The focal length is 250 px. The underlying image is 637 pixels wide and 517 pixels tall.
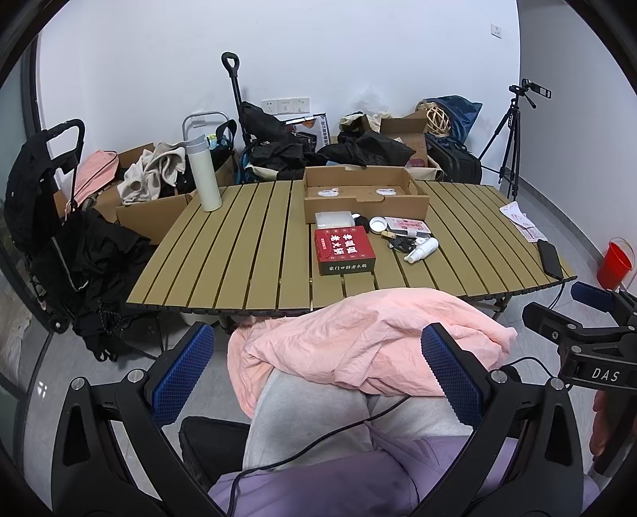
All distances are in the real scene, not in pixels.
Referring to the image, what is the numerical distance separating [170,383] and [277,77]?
52.44 inches

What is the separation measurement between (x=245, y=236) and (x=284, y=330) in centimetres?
29.3

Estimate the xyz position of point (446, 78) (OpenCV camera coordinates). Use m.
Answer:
(0.705, -0.948, 0.940)

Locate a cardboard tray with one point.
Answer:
(364, 199)

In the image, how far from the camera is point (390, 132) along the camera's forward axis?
34.51 inches

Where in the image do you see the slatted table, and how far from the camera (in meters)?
(246, 254), 0.512 meters

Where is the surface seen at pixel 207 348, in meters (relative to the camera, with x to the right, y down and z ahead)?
(-0.050, 0.044, 0.099)

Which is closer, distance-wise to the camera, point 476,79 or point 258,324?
point 258,324

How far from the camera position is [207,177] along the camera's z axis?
0.612m

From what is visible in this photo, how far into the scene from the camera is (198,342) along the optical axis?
0.301 feet

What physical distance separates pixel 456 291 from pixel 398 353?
0.226m

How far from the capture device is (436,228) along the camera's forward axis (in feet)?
1.849

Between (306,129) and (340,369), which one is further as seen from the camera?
(306,129)

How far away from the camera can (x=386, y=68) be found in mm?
948

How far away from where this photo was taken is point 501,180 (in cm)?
109.7

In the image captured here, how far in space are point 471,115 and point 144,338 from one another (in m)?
1.886

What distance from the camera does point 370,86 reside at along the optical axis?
1020mm

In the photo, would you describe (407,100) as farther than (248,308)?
Yes

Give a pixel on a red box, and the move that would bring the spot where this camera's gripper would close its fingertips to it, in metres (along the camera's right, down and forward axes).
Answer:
(344, 250), offset (0.053, -0.040, 0.332)

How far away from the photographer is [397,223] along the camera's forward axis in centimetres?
54.5

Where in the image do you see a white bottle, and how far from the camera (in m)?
(421, 251), 0.467 m
